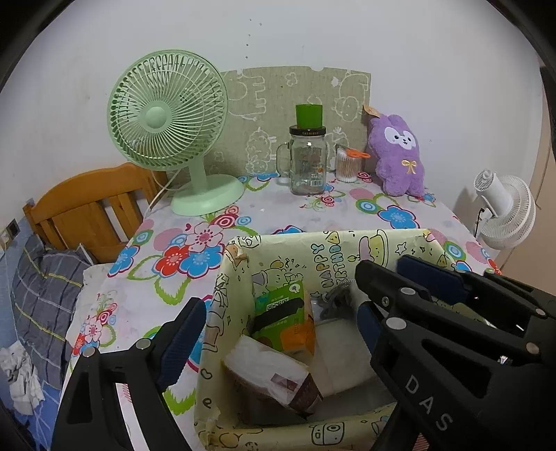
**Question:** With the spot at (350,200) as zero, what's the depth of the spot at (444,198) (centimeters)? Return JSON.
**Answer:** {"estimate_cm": 18.2}

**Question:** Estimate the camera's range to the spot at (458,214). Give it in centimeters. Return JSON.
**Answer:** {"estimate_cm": 64.3}

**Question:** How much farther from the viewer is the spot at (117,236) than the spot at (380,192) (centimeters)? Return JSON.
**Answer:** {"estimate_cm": 19.1}

